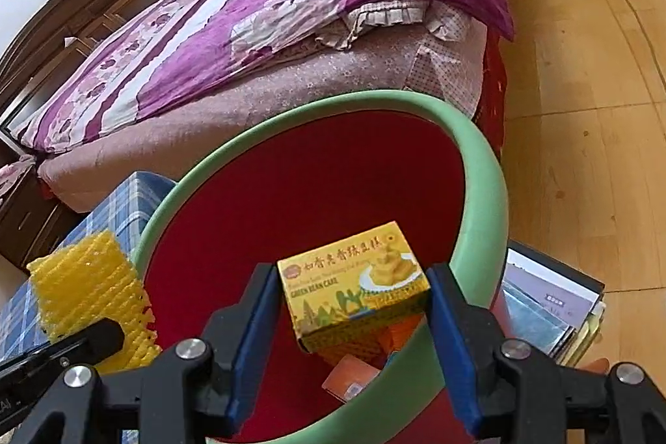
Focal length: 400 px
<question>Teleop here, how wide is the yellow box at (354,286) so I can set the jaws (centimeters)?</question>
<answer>3.9 centimeters</answer>
